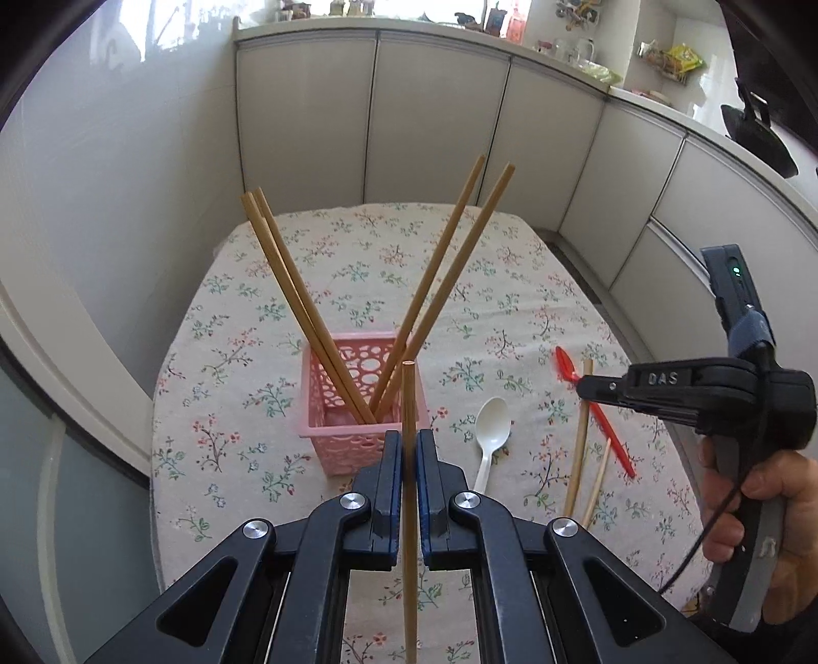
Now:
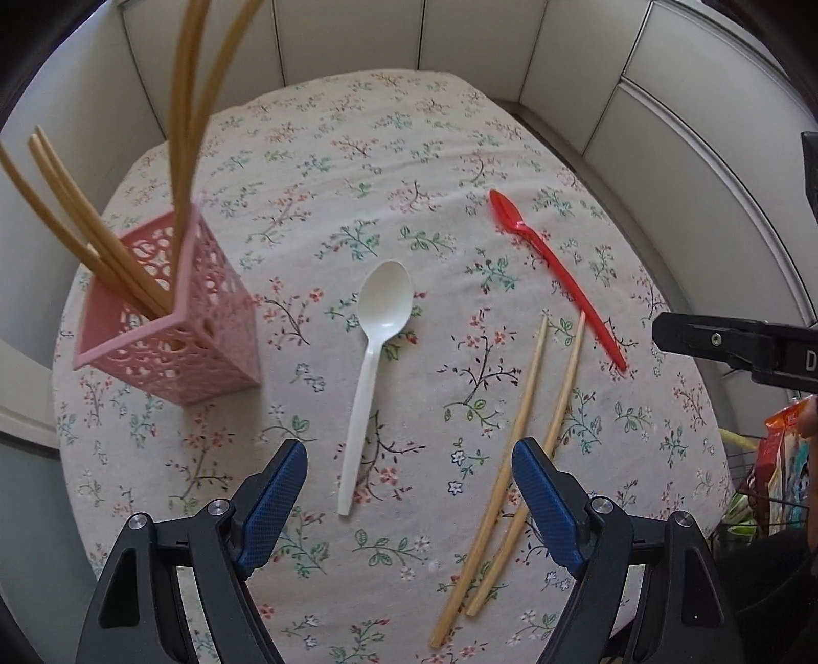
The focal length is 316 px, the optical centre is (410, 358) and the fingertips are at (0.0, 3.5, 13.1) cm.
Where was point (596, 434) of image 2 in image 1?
[613, 518]
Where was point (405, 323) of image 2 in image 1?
[505, 441]
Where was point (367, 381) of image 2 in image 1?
[483, 478]
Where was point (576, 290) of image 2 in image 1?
[606, 423]
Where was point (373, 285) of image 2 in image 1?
[486, 413]
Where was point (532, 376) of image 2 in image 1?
[576, 480]
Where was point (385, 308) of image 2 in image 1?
[493, 430]
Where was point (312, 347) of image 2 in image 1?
[440, 449]
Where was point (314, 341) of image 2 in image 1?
[442, 446]
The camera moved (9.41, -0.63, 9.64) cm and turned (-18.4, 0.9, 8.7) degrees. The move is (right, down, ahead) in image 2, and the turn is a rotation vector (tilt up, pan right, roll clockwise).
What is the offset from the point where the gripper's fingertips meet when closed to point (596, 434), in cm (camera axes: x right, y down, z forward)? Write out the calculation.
Match in image 1: (613, 518)
Lens distortion: too large to triangulate
Depth by eye: about 19.6 cm
Right of the camera: about 13.5 cm
Down from the camera: about 5.5 cm
Offset = (right, down, depth) - fingertips = (13.5, 5.5, 19.6) - (0.0, 3.5, 13.1) = (13.5, 2.0, 6.5) cm
Between the fingers? no
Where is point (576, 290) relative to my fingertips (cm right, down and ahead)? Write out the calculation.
Match in image 1: (606, 423)
Lens distortion: too large to triangulate
Depth by eye: about 22.7 cm
Right of the camera: about 13.5 cm
Down from the camera: about -5.6 cm
Offset = (right, down, depth) - fingertips = (13.5, -5.6, 22.7) - (0.0, 3.5, 13.1) = (13.5, -9.1, 9.6) cm
Between the fingers? no
